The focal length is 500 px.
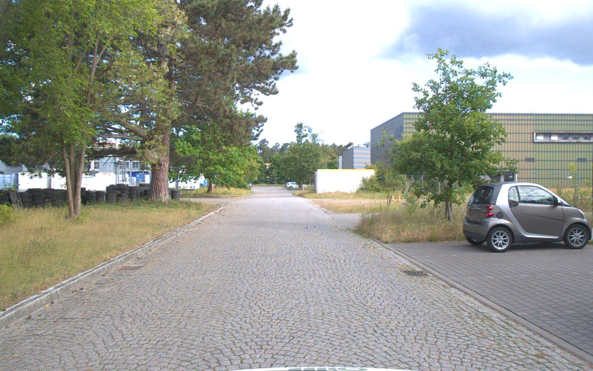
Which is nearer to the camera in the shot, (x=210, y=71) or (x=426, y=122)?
(x=426, y=122)

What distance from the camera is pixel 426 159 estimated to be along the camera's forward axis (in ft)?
50.3

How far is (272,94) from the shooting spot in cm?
2954

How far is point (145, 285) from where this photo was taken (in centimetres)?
774

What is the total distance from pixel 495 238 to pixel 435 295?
16.3 ft

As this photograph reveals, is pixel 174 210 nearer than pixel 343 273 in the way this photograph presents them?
No

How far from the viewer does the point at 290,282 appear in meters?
7.67

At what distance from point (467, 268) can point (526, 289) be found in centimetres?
197

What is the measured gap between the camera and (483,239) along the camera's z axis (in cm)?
1298

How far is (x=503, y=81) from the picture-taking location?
14.8 m

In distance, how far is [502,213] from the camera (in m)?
11.7

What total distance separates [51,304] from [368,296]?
4.32 metres

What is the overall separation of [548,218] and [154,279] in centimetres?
892

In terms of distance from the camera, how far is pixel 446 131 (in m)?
16.8

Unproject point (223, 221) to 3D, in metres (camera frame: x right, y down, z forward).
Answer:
(-3.13, 1.48, 20.00)

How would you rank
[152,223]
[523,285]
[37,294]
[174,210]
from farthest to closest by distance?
[174,210], [152,223], [523,285], [37,294]

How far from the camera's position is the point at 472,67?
1582 cm

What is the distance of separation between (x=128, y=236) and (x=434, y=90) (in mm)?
10044

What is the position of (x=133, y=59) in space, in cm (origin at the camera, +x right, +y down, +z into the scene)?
(-484, -338, 1439)

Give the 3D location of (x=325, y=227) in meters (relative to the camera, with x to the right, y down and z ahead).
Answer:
(0.85, 1.50, 17.70)

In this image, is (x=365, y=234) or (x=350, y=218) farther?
(x=350, y=218)

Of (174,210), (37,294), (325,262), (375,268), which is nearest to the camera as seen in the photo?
(37,294)

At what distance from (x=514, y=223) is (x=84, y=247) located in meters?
9.40
